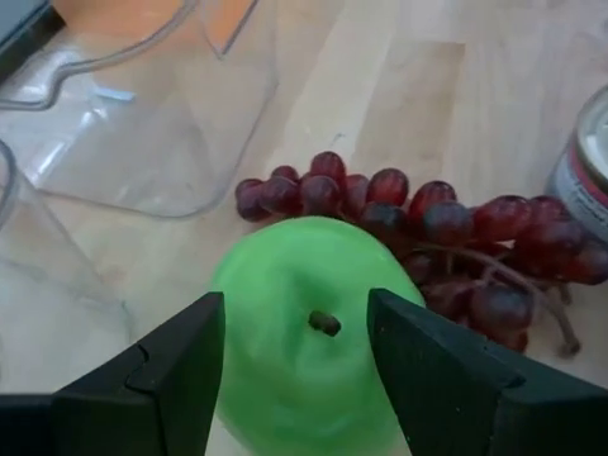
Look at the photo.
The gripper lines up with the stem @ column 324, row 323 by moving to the right.
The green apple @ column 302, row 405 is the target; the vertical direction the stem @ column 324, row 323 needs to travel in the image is down.
